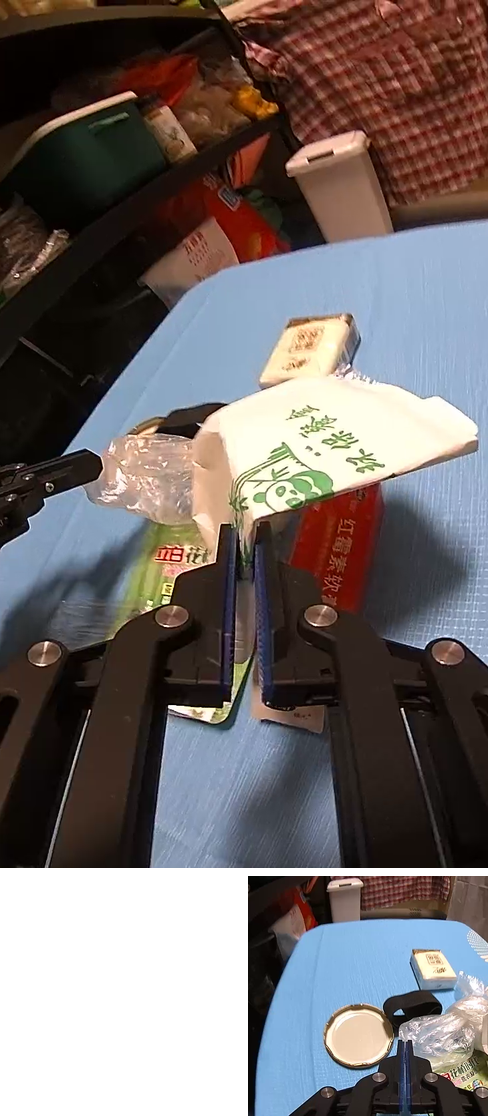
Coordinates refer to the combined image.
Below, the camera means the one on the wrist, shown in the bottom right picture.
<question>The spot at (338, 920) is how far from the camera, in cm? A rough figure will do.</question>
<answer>87 cm</answer>
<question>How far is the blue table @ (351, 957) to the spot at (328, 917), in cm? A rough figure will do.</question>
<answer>80 cm</answer>
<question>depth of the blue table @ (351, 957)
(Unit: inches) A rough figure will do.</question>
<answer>11 in</answer>
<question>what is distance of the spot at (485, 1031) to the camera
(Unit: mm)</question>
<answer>120 mm</answer>
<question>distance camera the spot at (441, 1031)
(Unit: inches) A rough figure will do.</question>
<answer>5 in</answer>
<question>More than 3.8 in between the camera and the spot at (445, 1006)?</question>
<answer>yes</answer>
